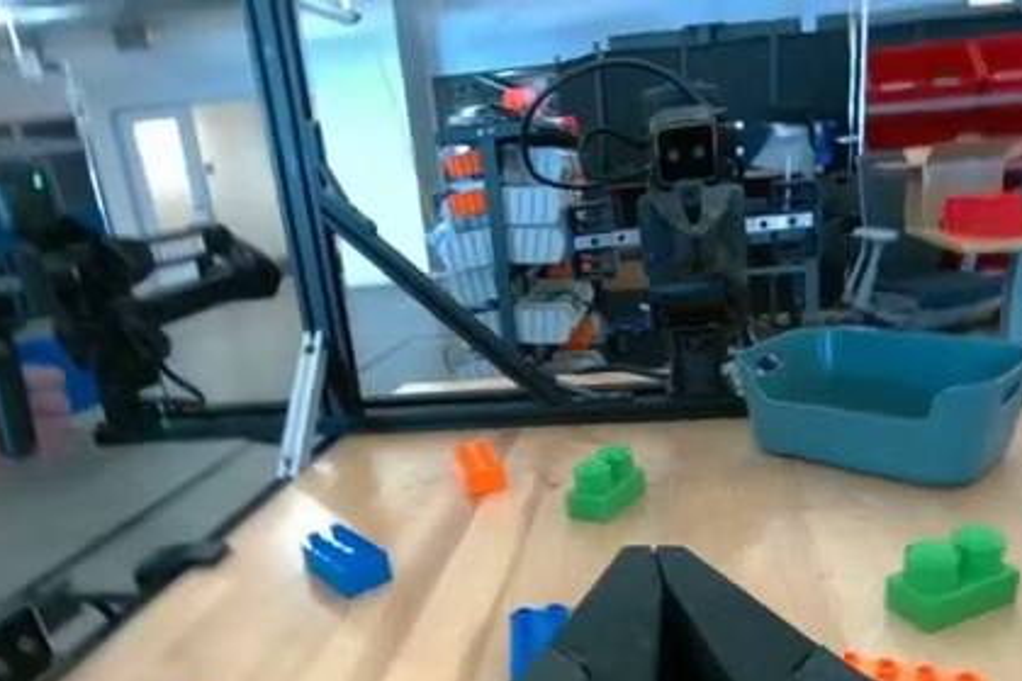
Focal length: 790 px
Operator: Tell me the width of the green block located at (952,582) in the real world. Give it in mm. Roughly is fine.
Robot: Roughly 41 mm.
Operator: Guess how far the green block located at (952,582) is from the lens. Give it in mm. Roughly is fine.
Robot: Roughly 394 mm.
Operator: What's the physical length of the green block located at (952,582) in mm? Roughly is fine.
Robot: Roughly 63 mm.
